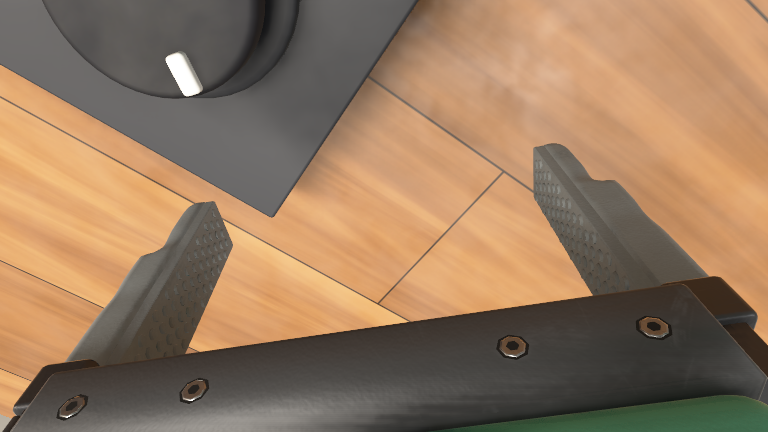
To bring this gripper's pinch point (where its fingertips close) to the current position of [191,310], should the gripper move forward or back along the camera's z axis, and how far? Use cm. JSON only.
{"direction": "back", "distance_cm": 3.0}

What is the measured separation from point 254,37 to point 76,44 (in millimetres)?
72

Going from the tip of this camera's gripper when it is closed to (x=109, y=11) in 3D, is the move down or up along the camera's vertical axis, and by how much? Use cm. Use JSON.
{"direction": "up", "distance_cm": 7.2}

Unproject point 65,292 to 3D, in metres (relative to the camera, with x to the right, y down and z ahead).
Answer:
(-0.252, 0.061, 0.368)

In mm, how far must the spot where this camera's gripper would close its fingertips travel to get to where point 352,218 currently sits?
150

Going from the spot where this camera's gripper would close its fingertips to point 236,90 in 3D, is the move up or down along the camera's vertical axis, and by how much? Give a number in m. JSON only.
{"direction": "up", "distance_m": 0.054}

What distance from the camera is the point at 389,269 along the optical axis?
33.5 cm

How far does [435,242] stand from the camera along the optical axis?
1.049 feet

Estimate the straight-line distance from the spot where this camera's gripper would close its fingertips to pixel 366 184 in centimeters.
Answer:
13.5

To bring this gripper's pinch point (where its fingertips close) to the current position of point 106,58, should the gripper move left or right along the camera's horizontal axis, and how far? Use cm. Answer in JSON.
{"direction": "left", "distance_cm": 10.9}

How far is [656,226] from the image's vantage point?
4.27 inches

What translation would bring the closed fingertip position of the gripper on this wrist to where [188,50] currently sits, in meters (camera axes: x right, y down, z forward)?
(-0.075, -0.060, 0.020)

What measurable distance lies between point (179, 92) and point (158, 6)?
0.033m

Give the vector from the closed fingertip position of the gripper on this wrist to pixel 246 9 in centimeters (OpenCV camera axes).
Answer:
(-4.9, -7.2, 1.1)

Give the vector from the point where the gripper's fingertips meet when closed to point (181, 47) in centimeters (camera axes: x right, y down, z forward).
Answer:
(-7.7, -6.1, 2.0)

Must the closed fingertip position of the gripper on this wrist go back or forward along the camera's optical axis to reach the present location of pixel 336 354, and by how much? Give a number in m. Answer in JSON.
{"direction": "back", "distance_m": 0.089}

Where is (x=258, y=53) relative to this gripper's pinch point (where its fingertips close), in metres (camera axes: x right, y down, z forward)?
(-0.054, -0.067, 0.046)

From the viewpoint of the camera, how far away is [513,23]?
241 millimetres

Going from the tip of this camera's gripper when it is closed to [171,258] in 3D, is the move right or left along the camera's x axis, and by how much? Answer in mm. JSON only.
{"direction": "left", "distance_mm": 59}

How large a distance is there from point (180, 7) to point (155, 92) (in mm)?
38
